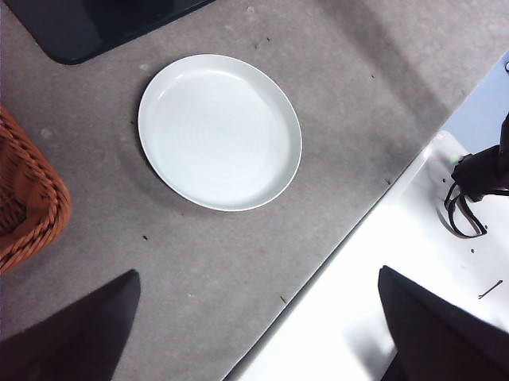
closer to camera: the plate seen at [221, 139] or the wicker basket seen at [34, 194]?
The wicker basket.
Can the hand, opened 30 centimetres, get around the plate seen at [221, 139]? Reply YES or NO.
YES.
